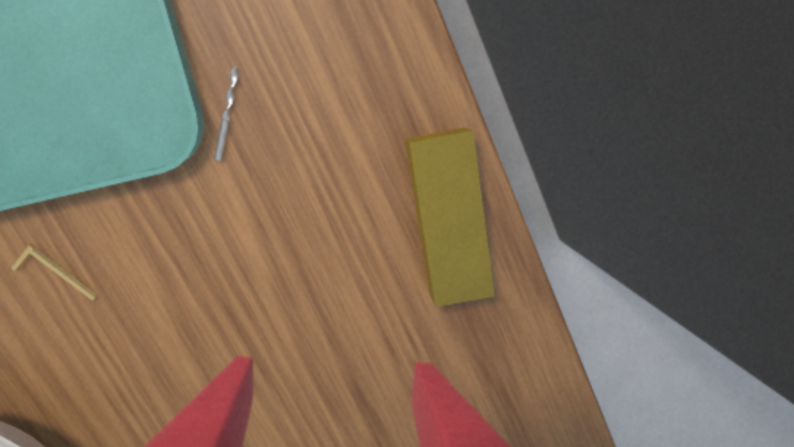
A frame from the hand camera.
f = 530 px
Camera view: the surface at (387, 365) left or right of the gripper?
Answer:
right
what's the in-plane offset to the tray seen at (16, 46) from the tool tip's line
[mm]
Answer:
left by 195 mm, up by 89 mm
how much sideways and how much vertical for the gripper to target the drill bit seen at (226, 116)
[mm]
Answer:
left by 69 mm, up by 47 mm
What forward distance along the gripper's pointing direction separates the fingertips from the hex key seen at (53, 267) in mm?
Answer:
approximately 227 mm
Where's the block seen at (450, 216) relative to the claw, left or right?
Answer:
right
